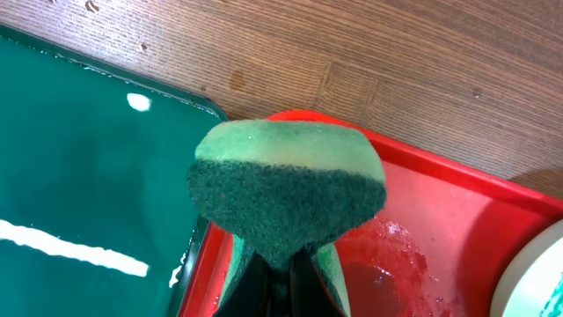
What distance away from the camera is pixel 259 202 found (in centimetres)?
7.5

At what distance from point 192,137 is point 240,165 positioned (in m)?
0.124

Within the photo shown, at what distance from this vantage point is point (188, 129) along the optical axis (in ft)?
0.611

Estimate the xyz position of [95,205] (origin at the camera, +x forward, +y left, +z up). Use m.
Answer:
(0.187, 0.123, -0.031)

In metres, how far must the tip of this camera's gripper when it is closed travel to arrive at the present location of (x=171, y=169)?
0.122

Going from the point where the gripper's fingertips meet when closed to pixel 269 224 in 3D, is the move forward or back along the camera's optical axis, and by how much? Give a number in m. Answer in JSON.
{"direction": "back", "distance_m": 0.018}

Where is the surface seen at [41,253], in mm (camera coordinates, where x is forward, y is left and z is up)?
(188, 160, -62)

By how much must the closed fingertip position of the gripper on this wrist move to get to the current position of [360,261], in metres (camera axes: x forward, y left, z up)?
(0.125, -0.061, -0.045)

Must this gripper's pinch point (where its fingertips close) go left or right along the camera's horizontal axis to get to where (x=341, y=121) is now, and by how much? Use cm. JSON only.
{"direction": "right", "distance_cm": 3.9}

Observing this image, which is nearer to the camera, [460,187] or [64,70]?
[64,70]

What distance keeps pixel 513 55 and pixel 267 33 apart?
182mm

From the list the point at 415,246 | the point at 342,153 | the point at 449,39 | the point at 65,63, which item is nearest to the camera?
the point at 342,153

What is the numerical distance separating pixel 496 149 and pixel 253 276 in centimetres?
23.2

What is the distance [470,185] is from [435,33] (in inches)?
4.49

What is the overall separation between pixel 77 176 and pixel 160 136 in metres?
0.059

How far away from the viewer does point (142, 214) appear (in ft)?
0.629

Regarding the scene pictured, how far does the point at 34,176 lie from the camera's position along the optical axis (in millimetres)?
180

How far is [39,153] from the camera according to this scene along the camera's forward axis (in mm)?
178

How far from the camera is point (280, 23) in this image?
0.186 metres

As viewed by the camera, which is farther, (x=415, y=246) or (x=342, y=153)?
(x=415, y=246)

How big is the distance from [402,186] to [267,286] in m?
0.168

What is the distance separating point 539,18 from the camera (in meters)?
0.207

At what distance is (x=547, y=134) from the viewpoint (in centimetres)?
22.4

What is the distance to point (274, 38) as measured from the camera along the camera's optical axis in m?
0.187

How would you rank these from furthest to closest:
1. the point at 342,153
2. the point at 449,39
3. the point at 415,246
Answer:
the point at 415,246
the point at 449,39
the point at 342,153

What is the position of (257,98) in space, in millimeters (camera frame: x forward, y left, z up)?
(192, 17, 41)

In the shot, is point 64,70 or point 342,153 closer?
point 342,153
